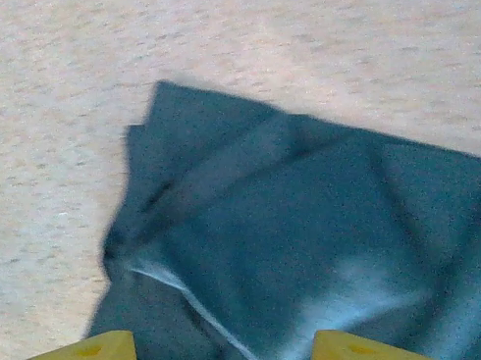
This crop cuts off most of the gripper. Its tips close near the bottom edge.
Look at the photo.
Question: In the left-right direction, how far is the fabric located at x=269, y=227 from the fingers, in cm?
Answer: 2.4 centimeters to the right

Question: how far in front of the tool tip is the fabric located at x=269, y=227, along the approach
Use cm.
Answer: 9.9 centimeters

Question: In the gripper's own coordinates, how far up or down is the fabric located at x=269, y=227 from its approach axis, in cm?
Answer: 2.1 centimeters down

